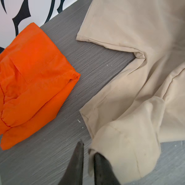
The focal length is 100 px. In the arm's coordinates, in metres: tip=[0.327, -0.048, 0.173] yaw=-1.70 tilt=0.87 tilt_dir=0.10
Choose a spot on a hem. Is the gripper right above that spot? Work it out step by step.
Hem: at (96, 144)
Going straight down, the gripper lands at: (104, 138)
Gap right in the picture ≈ 0.011 m (measured in the arm's xy plane; from this camera angle, the point appears left of the landing spot)
Gap up in the picture ≈ 0.004 m
Picture right, in the arm's axes = (cos(yaw), sin(yaw)) = (cos(-1.70), sin(-1.70)) = (-0.129, -0.992)
Picture up, in the arm's axes = (-sin(yaw), cos(yaw)) = (0.992, -0.129)
Move = gap right × picture right + gap up × picture up = 0.011 × (-0.129, -0.992) + 0.004 × (0.992, -0.129) = (0.003, -0.011) m
Target = tip + move = (0.327, -0.048) + (0.003, -0.011) = (0.330, -0.059) m
Length of the move = √(0.003² + (-0.011)²) = 0.011 m
Lined up (within 0.02 m)? 0.011 < 0.02, so yes
